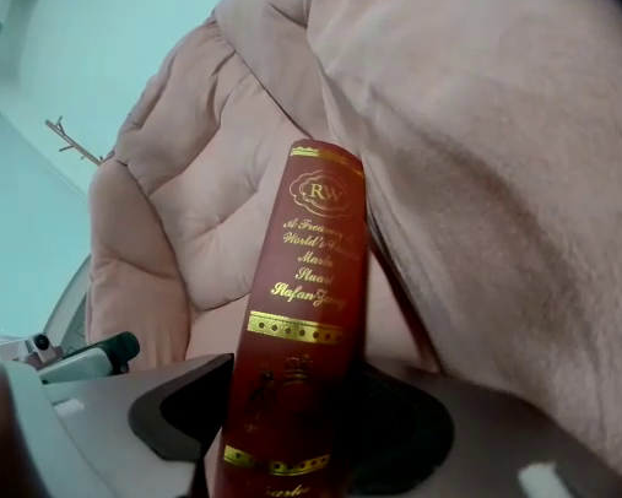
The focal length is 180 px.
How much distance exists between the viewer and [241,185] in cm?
30.0

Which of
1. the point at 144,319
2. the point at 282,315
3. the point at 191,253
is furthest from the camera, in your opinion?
the point at 191,253

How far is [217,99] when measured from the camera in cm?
25.9

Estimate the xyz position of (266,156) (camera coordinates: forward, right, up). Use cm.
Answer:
(25.2, -6.1, 13.5)

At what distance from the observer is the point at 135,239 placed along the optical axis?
0.979 ft

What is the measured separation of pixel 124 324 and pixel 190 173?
31.5cm

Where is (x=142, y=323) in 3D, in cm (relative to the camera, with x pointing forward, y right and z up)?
(23.2, -29.0, -12.5)

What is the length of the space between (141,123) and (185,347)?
1.549 ft

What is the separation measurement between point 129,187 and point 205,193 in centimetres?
22.6

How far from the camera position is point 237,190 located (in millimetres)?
307

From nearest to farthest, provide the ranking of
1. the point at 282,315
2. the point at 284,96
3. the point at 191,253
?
the point at 282,315, the point at 284,96, the point at 191,253

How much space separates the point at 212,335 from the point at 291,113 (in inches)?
14.14

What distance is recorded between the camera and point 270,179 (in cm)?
26.2

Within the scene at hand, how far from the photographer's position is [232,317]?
0.287 m

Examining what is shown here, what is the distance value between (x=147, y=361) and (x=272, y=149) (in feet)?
1.266

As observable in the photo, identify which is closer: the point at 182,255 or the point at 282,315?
the point at 282,315

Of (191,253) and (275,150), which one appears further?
(191,253)

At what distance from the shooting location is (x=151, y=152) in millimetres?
288

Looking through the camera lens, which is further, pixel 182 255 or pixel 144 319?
pixel 182 255

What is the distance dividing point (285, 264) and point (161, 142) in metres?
0.414

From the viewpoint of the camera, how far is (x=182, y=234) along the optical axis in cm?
32.9

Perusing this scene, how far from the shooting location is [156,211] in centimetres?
33.5

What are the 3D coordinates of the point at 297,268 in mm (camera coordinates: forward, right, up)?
(78, -6, -8)
